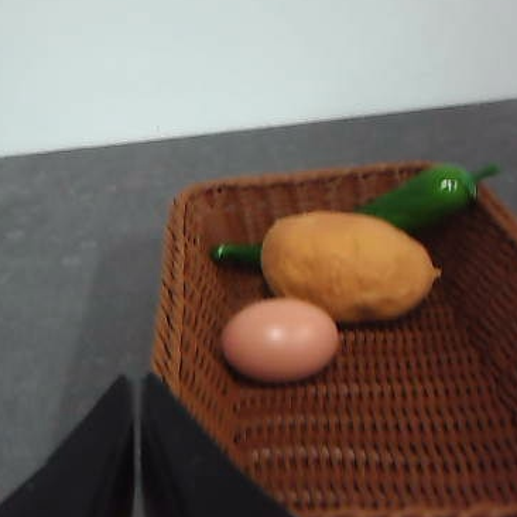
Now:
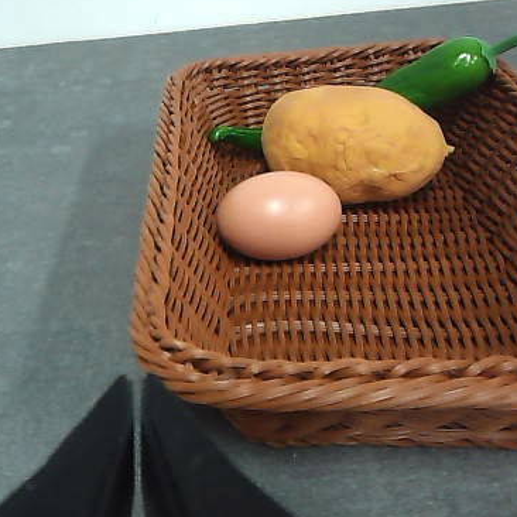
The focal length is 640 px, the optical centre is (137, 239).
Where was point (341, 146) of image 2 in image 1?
[334, 273]
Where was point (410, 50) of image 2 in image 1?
[396, 173]
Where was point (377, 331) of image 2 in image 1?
[377, 457]
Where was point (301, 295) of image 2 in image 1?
[304, 420]
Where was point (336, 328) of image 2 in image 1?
[338, 455]
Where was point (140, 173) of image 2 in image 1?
[148, 286]
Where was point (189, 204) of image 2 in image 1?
[195, 330]
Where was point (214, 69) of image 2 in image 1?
[214, 190]
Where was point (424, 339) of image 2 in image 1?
[422, 465]
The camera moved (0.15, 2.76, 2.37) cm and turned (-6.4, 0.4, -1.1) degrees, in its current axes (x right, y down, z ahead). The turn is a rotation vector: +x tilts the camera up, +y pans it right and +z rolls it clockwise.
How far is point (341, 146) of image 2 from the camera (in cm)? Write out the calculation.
Same point in image 1: (334, 273)
Lens distortion: small
Without the rotation = (334, 273) rotated by (6.4, -0.4, 1.1) degrees = (329, 205)
Disparity in y = 205 - 146 = 59 px
Pixels from centre = 205 - 239 = -34 px
Depth = (focal length * move down - pixels from centre * move ahead) / disparity = (640 * 2.76 - (-34) * 2.37) / 59 = (1766.4 - (-80.58)) / 59 = 1846.98 / 59 = 31.3 cm
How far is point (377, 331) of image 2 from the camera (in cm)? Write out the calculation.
Same point in image 1: (377, 457)
Lens distortion: small
Without the rotation = (377, 457) rotated by (6.4, -0.4, 1.1) degrees = (361, 384)
Disparity in y = 384 - 331 = 53 px
Pixels from centre = 384 - 239 = 145 px
Depth = (focal length * move down - pixels from centre * move ahead) / disparity = (640 * 2.76 - 145 * 2.37) / 53 = (1766.4 - 343.65) / 53 = 1422.75 / 53 = 26.8 cm
